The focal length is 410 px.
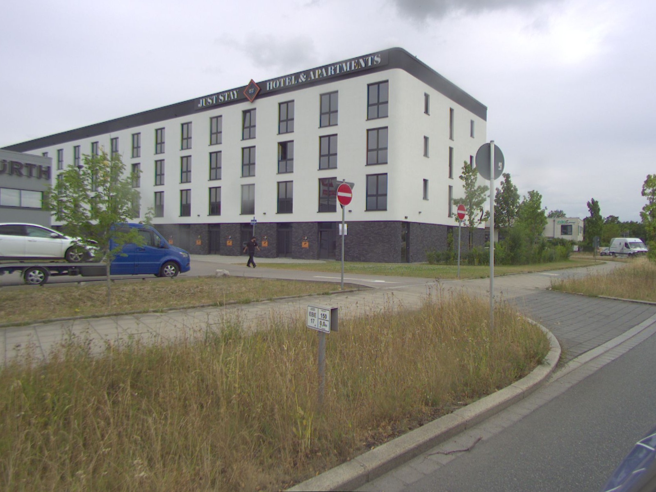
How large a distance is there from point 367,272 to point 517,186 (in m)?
19.3

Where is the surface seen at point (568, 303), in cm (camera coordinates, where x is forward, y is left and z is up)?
(976, -571, -130)

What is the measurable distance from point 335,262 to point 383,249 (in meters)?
4.18

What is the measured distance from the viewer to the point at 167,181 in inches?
1607

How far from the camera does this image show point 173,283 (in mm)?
14806

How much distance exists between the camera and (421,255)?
30569 millimetres

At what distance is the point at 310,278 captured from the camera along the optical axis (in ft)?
49.6

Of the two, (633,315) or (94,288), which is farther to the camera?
(94,288)

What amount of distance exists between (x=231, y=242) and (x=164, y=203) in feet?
33.0

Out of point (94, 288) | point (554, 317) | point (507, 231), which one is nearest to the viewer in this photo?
point (554, 317)

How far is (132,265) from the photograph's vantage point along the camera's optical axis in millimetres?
15995

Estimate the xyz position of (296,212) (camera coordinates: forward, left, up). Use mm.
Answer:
(32489, 2539, 2536)

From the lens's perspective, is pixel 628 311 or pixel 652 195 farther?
pixel 652 195

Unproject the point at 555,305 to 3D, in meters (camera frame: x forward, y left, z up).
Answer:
(9.44, -5.23, -1.31)

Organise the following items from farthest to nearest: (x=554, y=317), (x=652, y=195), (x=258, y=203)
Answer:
(x=258, y=203) → (x=652, y=195) → (x=554, y=317)

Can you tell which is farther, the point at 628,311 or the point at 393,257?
the point at 393,257

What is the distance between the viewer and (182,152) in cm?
3971

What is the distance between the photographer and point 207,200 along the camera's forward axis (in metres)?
37.8

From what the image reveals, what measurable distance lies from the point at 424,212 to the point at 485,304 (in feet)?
77.5

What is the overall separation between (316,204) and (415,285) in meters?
20.3

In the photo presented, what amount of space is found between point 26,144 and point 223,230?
40945mm

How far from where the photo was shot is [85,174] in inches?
445

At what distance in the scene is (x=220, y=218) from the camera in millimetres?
36950
